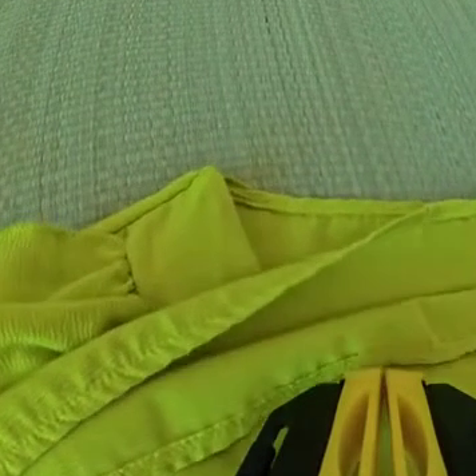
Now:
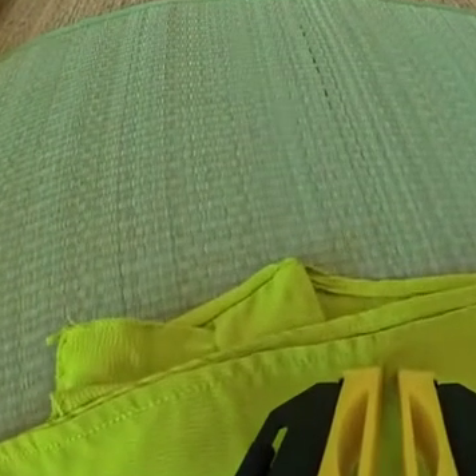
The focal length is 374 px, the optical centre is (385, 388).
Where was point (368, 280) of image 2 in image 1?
[289, 196]
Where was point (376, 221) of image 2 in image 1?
[302, 141]
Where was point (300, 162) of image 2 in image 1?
[231, 81]
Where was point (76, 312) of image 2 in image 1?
out of view
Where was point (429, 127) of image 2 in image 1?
[367, 61]
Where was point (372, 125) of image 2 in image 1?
[309, 52]
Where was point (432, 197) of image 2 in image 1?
[361, 124]
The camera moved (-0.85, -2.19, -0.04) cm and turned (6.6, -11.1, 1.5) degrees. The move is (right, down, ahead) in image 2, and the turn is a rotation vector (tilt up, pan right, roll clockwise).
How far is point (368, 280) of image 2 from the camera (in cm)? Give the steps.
Match in image 1: (289, 196)
Lens distortion: too large to triangulate
Depth ≈ 21.1 cm
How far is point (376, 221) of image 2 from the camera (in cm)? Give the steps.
Match in image 1: (302, 141)
Lens distortion: too large to triangulate
Depth ≈ 22.4 cm
